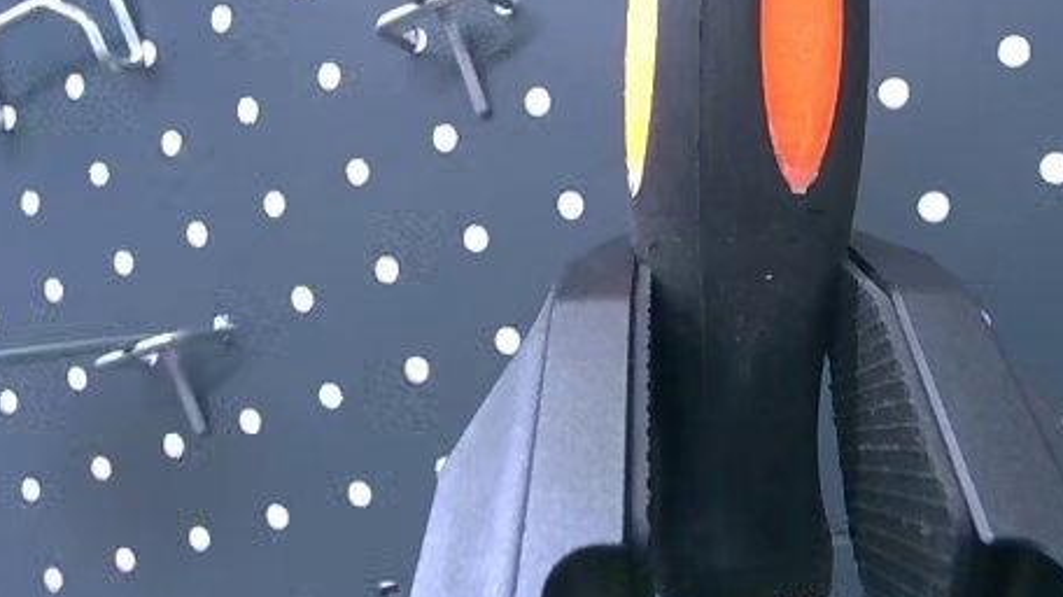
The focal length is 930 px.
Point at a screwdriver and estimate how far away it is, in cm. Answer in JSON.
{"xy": [747, 8], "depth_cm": 8.1}
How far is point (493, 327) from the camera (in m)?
0.206
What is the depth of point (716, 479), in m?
0.083
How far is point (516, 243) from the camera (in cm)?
20.4
